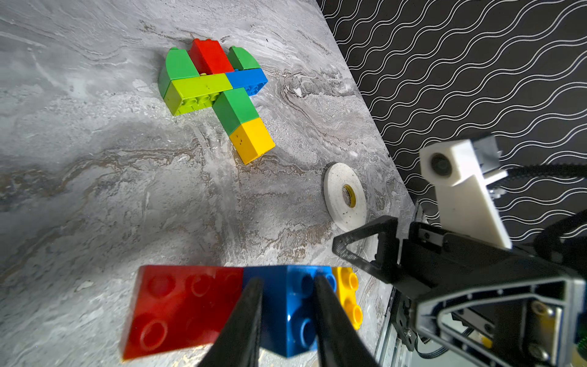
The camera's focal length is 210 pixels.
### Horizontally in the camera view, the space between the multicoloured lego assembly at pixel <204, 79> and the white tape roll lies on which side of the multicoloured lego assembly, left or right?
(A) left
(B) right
(B) right

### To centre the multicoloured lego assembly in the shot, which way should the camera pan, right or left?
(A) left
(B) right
(A) left

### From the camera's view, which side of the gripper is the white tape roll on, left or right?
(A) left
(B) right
(B) right

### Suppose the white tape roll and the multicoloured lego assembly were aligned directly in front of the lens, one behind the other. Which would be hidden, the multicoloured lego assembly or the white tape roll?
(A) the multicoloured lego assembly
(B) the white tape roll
(B) the white tape roll

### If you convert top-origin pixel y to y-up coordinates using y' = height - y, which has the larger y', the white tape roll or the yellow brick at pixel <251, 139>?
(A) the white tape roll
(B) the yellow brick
(B) the yellow brick

